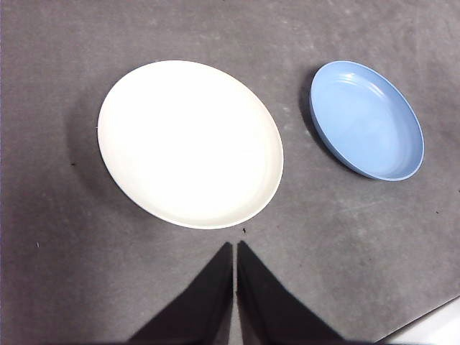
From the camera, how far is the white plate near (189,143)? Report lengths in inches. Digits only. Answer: 15
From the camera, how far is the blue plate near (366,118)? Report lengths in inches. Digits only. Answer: 20
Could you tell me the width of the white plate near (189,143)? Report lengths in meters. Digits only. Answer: 0.20
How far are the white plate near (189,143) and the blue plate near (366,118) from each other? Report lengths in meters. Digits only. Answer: 0.30
